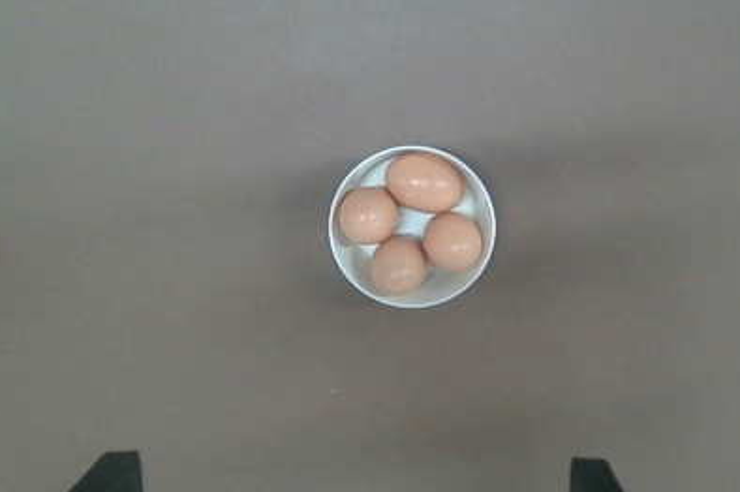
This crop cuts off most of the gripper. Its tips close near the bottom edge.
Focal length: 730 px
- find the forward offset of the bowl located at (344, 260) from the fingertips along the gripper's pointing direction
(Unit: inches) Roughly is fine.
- Around 14in.
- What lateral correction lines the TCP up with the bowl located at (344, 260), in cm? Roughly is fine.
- Left by 3cm.
